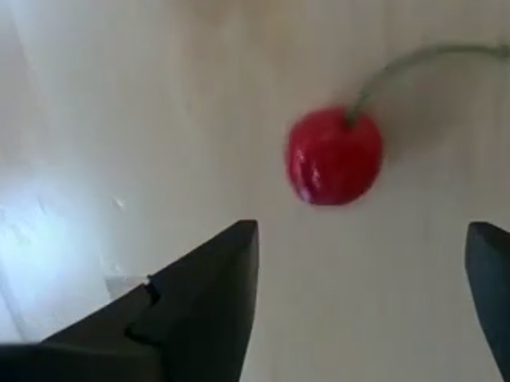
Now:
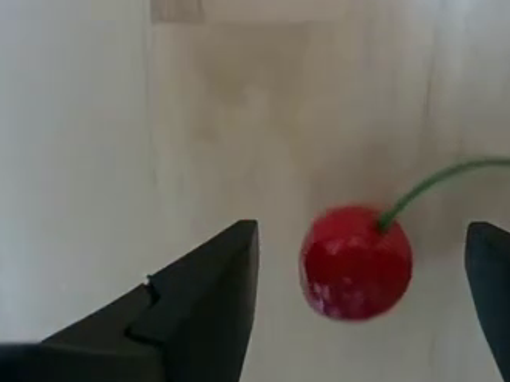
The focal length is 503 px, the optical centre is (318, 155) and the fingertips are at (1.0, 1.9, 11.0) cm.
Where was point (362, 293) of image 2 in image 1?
[339, 182]
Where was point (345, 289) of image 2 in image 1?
[323, 181]
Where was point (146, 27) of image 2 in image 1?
out of view
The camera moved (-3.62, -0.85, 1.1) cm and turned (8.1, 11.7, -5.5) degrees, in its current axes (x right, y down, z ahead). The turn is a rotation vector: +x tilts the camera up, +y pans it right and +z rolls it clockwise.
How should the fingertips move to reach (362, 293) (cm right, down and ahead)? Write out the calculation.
Match in image 1: (339, 182)
Lens distortion: small
Corrected for the turn = (339, 182) rotated by (-8.1, -11.7, 5.5) degrees = (229, 252)
Shift in x = 229 - 362 = -133 px
Pixels from centre = 229 - 318 = -89 px
Depth = (focal length * move right - pixels from centre * move ahead) / shift = (503 * (-3.62) - (-89) * 1.1) / (-133) = (-1820.86 - (-97.9)) / (-133) = -1722.96 / (-133) = 13.0 cm
Right of the camera = (x - centre x) * depth / focal length = (362 - 318) * 13.0 / 503 = 1.1 cm
Down from the camera = (y - centre y) * depth / focal length = (293 - 155) * 13.0 / 503 = 3.6 cm
From the fingertips = (right, down, depth) - fingertips = (1.1, 3.6, 13.0) - (1.0, 1.9, 11.0) = (0.1, 1.7, 2.0) cm
Between the fingers? no
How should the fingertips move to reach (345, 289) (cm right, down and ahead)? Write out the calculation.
Match in image 1: (323, 181)
Lens distortion: small
Corrected for the turn = (323, 181) rotated by (-8.1, -11.7, 5.5) degrees = (212, 250)
Shift in x = 212 - 345 = -133 px
Pixels from centre = 212 - 318 = -106 px
Depth = (focal length * move right - pixels from centre * move ahead) / shift = (503 * (-3.62) - (-106) * 1.1) / (-133) = (-1820.86 - (-116.6)) / (-133) = -1704.26 / (-133) = 12.8 cm
Right of the camera = (x - centre x) * depth / focal length = (345 - 318) * 12.8 / 503 = 0.7 cm
Down from the camera = (y - centre y) * depth / focal length = (289 - 155) * 12.8 / 503 = 3.4 cm
From the fingertips = (right, down, depth) - fingertips = (0.7, 3.4, 12.8) - (1.0, 1.9, 11.0) = (-0.3, 1.5, 1.8) cm
Between the fingers? no
